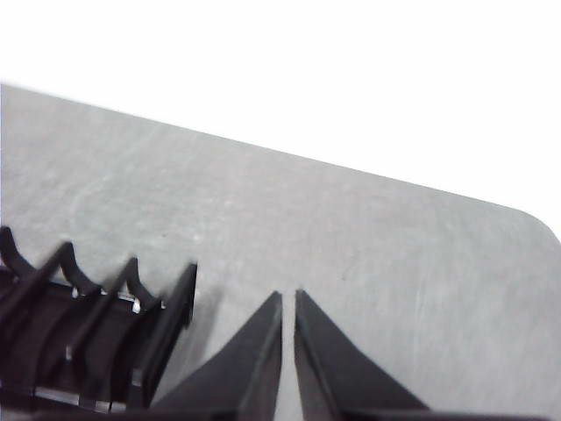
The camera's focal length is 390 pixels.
The camera sees the spot at (19,361) at a depth of 30 centimetres.
The image puts the spot at (417,286) at a depth of 50 centimetres.
The camera is separated from the spot at (194,156) by 64 centimetres.
The segment joining the spot at (194,156) and the spot at (297,406) has a length of 42 centimetres.
Along the camera's viewing axis, the spot at (197,363) is 35 centimetres out.
Of the spot at (297,406) and the spot at (209,16), the more distant from the viewpoint is the spot at (209,16).
In the real scene, the spot at (19,361) and the spot at (197,363) are separated by 14 centimetres, point to point.
The camera is separated from the spot at (337,152) by 71 centimetres.
